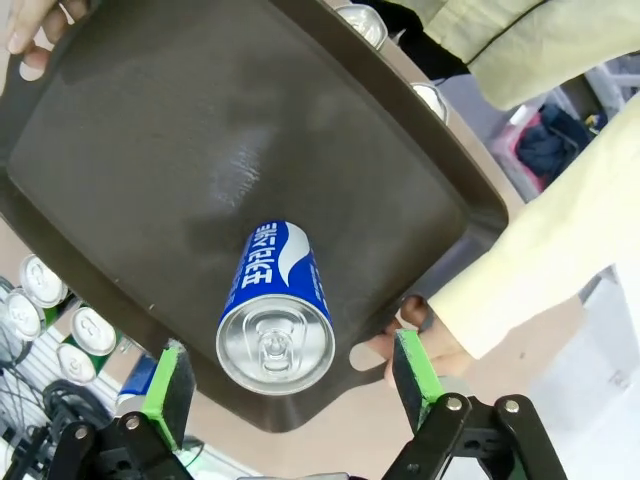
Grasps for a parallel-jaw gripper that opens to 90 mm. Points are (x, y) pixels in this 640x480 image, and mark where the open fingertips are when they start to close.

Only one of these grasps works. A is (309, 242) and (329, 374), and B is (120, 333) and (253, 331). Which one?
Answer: A

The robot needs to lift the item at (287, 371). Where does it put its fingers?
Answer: [[201, 314], [349, 317]]

